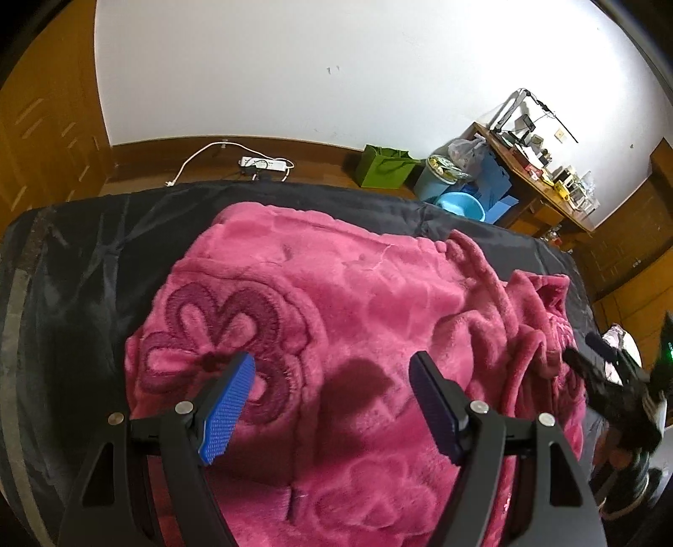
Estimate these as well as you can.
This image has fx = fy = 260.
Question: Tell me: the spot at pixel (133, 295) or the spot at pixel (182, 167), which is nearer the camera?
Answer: The spot at pixel (133, 295)

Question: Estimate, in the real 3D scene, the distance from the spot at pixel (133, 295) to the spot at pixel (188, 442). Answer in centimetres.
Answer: 19.3 cm

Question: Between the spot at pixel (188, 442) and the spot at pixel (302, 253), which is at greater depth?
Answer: The spot at pixel (302, 253)

